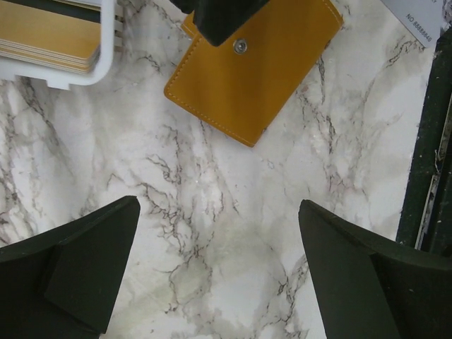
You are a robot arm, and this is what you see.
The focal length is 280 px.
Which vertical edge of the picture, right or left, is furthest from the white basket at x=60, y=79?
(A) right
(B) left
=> (A) right
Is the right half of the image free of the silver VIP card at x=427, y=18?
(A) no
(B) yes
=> (A) no
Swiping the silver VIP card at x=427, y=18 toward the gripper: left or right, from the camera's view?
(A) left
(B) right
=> (A) left
